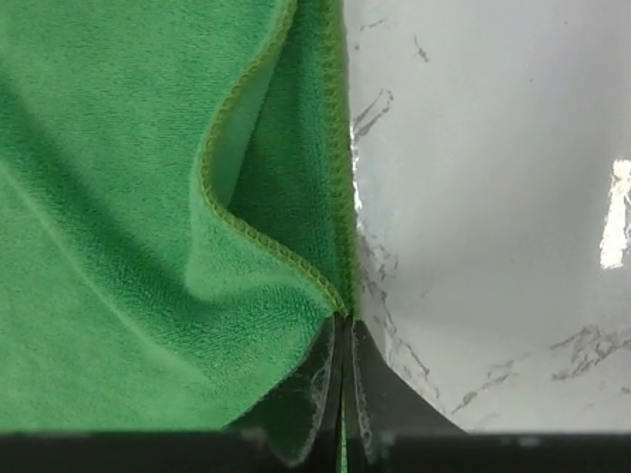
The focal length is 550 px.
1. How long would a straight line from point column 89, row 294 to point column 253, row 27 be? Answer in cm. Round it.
Roughly 11 centimetres.
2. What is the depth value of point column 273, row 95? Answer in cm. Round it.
Roughly 15 centimetres.
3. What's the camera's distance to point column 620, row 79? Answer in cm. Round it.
Roughly 12 centimetres.
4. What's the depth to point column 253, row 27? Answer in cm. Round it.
Roughly 15 centimetres.
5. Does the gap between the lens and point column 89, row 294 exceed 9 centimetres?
Yes.
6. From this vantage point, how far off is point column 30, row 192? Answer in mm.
Roughly 180 millimetres.
